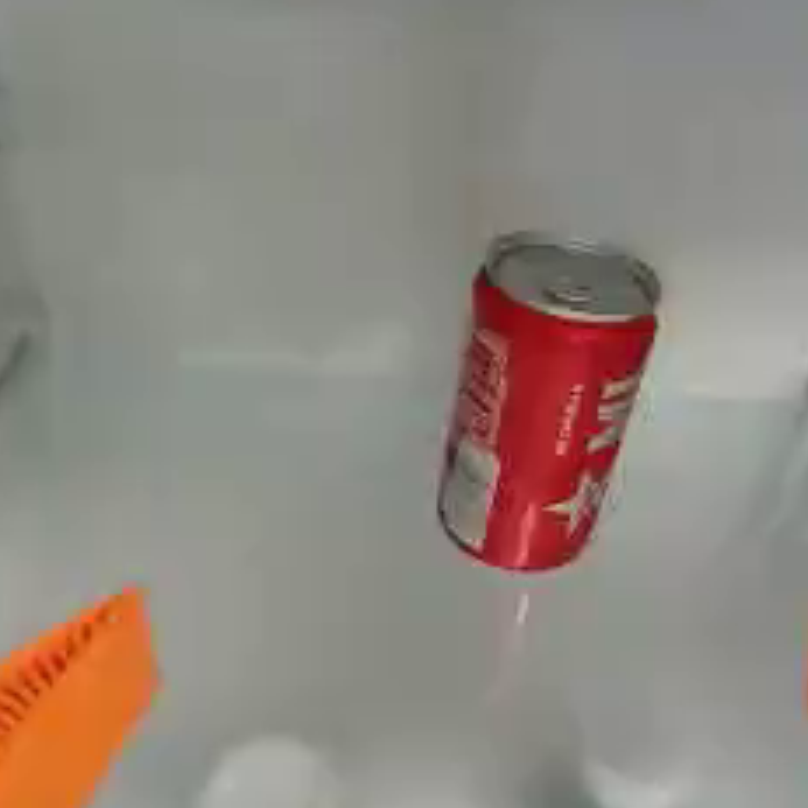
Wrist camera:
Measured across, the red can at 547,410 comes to 5.4 cm.
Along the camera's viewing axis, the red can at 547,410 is 25.4 cm out.
